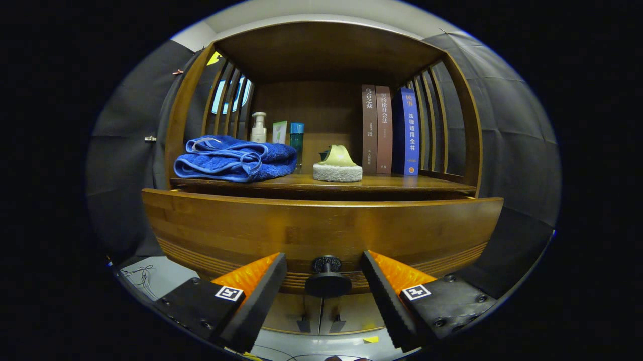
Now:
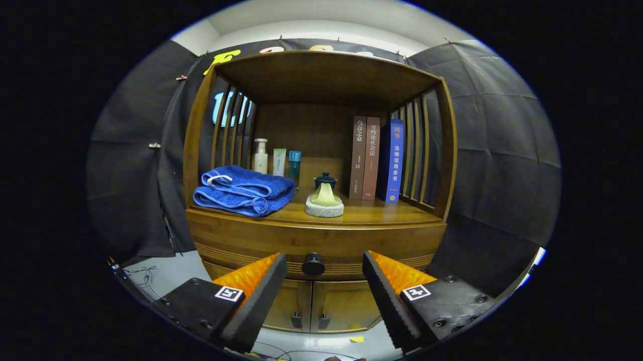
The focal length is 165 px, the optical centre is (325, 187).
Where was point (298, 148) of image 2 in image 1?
[300, 121]
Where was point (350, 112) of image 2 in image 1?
[356, 87]
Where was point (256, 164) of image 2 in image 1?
[254, 139]
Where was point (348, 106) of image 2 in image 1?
[353, 82]
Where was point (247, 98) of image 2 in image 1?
[245, 76]
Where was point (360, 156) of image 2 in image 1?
[372, 123]
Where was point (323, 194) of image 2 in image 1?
[335, 153]
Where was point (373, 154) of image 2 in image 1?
[386, 122]
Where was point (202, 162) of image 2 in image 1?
hidden
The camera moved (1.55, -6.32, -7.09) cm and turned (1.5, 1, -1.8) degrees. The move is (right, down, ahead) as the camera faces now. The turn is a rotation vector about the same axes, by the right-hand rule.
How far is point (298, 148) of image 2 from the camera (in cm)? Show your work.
Match in image 1: (300, 121)
Lens distortion: too large to triangulate
Estimated depth ~ 57.9 cm
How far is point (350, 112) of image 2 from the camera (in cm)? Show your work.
Match in image 1: (356, 87)
Lens distortion: too large to triangulate
Estimated depth ~ 56.6 cm
